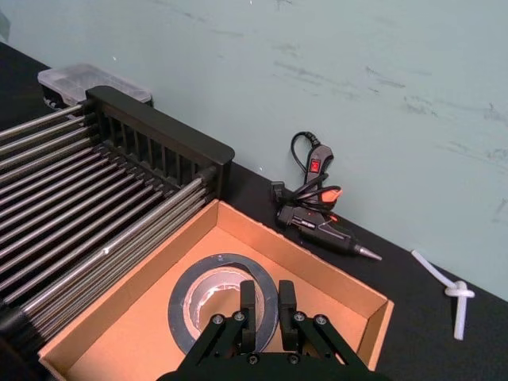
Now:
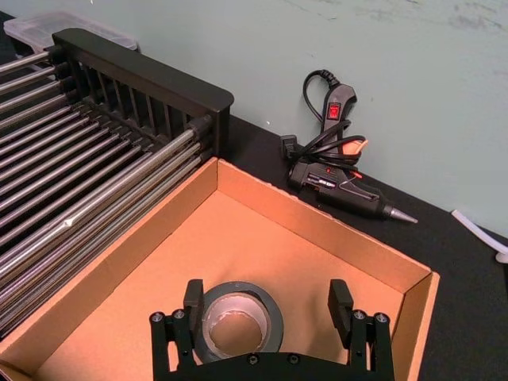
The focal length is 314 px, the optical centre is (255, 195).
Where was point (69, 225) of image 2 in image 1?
[106, 252]
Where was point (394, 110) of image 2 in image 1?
[363, 168]
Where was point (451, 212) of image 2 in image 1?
[411, 251]
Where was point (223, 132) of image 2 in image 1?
[224, 180]
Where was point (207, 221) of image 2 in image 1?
[207, 252]
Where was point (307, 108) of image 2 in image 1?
[294, 160]
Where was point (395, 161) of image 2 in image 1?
[365, 207]
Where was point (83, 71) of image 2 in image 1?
[108, 120]
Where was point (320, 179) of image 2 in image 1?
[302, 221]
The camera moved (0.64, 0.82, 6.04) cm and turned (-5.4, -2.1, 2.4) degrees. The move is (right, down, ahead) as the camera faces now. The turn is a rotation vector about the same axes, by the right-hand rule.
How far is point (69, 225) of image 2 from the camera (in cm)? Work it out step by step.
Same point in image 1: (106, 252)
Lens distortion: small
Corrected for the turn = (106, 252) rotated by (5.4, 2.1, -2.4) degrees = (124, 227)
Disparity in x = 124 - 69 = 55 px
Pixels from centre = 124 - 255 = -131 px
Depth = (focal length * move right - pixels from centre * move ahead) / disparity = (314 * 0.64 - (-131) * 6.04) / 55 = (200.96 - (-791.24)) / 55 = 992.2 / 55 = 18.0 cm
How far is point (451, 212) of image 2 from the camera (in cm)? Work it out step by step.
Same point in image 1: (411, 251)
Lens distortion: small
Corrected for the turn = (411, 251) rotated by (5.4, 2.1, -2.4) degrees = (425, 215)
Disparity in x = 425 - 451 = -26 px
Pixels from centre = 425 - 255 = 170 px
Depth = (focal length * move right - pixels from centre * move ahead) / disparity = (314 * 0.64 - 170 * 6.04) / (-26) = (200.96 - 1026.8) / (-26) = -825.84 / (-26) = 31.8 cm
